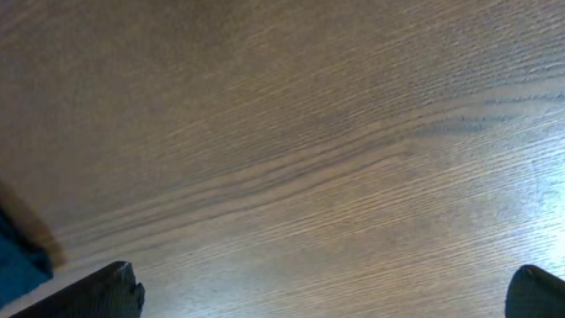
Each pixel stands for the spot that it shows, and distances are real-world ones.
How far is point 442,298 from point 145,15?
0.894 ft

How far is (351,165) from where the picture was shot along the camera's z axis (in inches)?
10.06

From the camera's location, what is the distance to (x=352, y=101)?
0.243m

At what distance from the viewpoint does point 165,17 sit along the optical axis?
0.259 meters

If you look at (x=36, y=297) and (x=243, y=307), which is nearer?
(x=243, y=307)

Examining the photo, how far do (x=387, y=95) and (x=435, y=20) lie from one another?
5.1 cm

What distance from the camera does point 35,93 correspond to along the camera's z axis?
0.996ft

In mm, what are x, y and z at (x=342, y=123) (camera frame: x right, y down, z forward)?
(38, -22, 249)

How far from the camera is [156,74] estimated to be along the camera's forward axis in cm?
27.3

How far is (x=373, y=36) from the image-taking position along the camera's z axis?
0.747ft

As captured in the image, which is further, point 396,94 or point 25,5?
point 25,5

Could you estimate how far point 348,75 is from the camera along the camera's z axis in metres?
0.238

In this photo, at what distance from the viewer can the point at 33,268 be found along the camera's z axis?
35.0cm

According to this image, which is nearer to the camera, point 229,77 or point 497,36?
point 497,36

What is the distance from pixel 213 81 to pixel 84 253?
0.184 metres

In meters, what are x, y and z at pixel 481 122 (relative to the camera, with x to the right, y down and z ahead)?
(0.118, -0.021, 0.226)

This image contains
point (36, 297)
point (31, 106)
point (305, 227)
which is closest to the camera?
point (305, 227)

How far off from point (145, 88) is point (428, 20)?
18.8cm

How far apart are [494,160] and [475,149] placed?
13mm

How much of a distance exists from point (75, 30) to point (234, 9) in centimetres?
11.5

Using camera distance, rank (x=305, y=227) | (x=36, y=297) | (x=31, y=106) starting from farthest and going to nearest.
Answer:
(x=36, y=297) → (x=31, y=106) → (x=305, y=227)

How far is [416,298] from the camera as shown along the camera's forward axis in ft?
0.894

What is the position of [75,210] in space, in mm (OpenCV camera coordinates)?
(-159, 39, 327)
